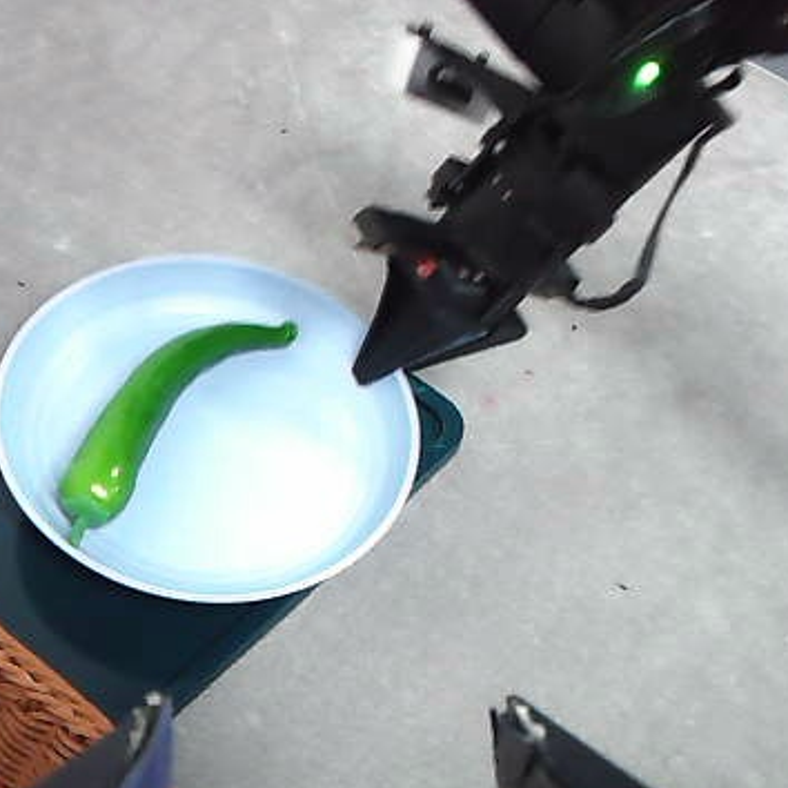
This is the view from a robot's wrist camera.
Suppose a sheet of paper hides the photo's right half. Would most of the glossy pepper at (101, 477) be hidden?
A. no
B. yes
A

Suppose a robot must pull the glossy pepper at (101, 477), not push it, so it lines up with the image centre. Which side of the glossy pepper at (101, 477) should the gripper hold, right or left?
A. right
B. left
A

